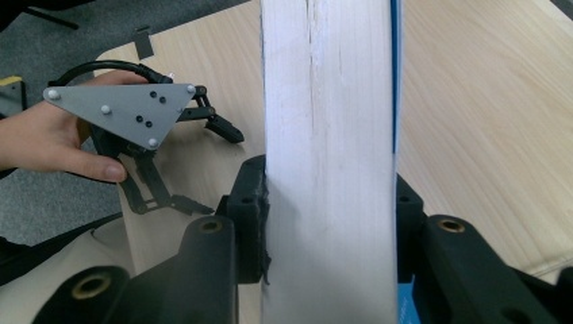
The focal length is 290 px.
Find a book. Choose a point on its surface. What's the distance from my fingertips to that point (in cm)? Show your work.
Where the fingertips would meet: at (309, 184), depth ≈ 11.2 cm
Book: at (329, 155), depth ≈ 7.8 cm
Forward = object depth − fingertip depth = 7.8 − 11.2 = -3.4 cm
Right of the fingertips ≈ 0.3 cm
Down from the fingertips ≈ -1.0 cm
Total distance = √(forward² + right² + down²) = √((-3.4)² + 0.3² + (-1.0)²) = 3.6 cm
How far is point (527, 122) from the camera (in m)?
0.328
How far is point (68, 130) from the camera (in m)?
0.243
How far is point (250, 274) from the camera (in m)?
0.078
